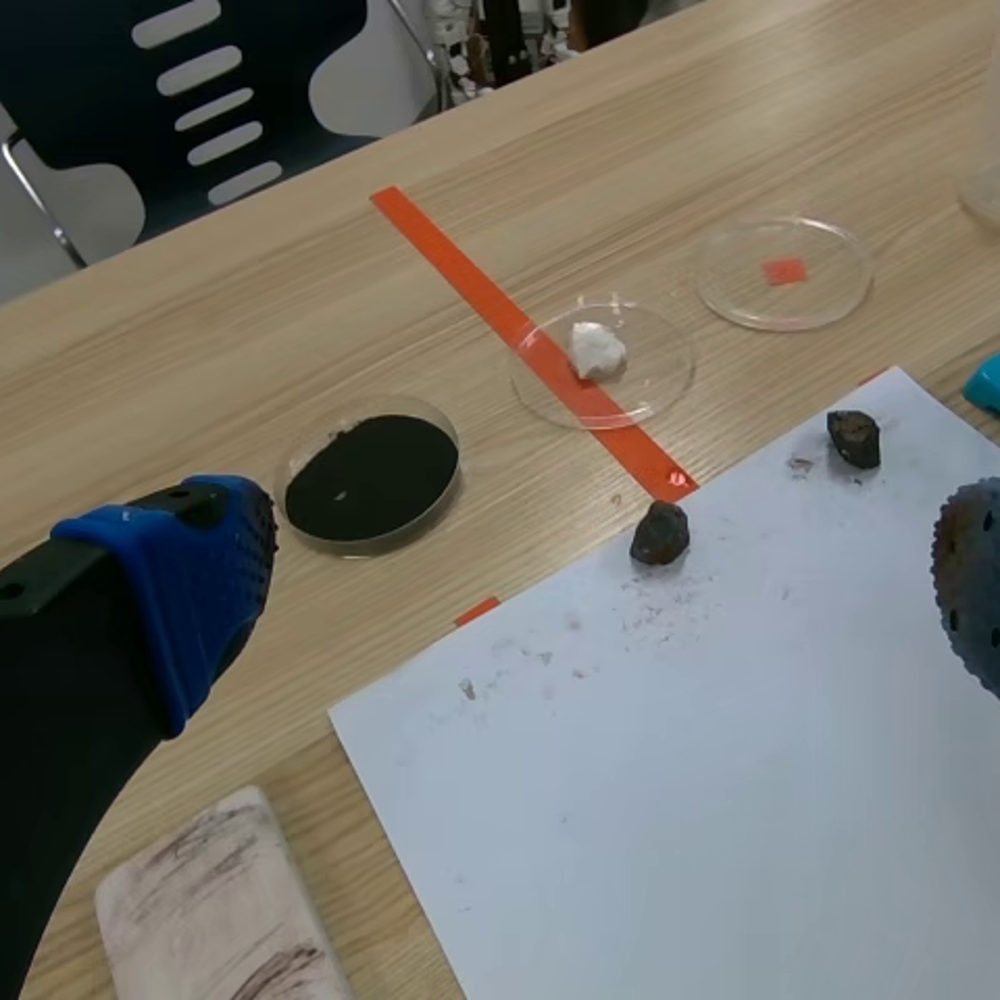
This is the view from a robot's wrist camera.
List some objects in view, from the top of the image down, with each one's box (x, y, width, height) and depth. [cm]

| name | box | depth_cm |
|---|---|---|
| red object | [371, 188, 327, 314] | 38.1 |
| petri dish | [696, 217, 177, 114] | 44.4 |
| red object | [760, 258, 48, 27] | 44.4 |
| petri dish | [508, 294, 186, 137] | 41.1 |
| white chunk | [571, 321, 56, 60] | 40.8 |
| petri dish | [275, 396, 185, 162] | 39.1 |
| dark rock | [827, 410, 54, 61] | 34.6 |
| black powder | [285, 415, 173, 127] | 39.0 |
| dark rock | [629, 500, 61, 65] | 33.1 |

